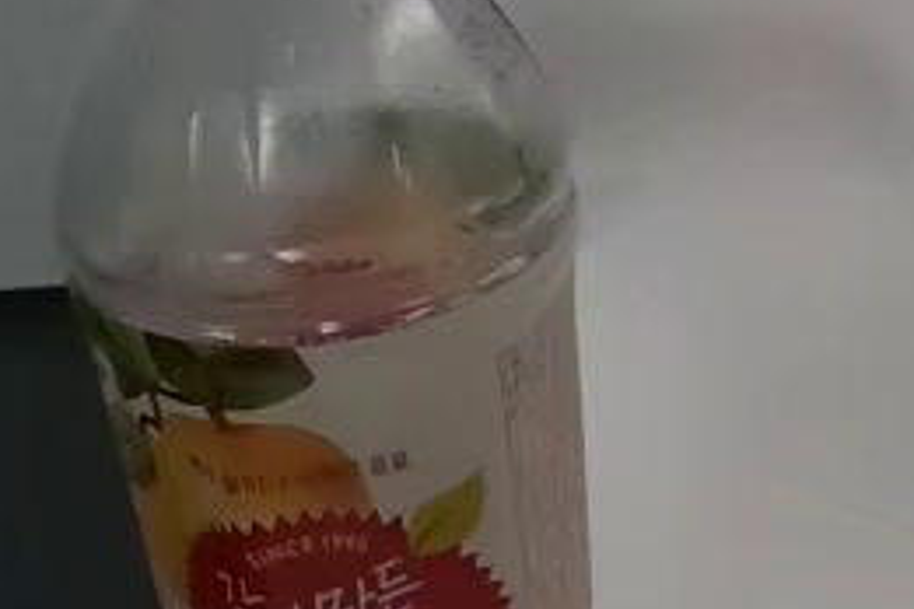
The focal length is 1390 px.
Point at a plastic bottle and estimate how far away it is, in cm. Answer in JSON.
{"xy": [337, 355], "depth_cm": 15.3}
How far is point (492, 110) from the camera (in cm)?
15.6
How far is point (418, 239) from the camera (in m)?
0.152
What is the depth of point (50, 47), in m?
1.709
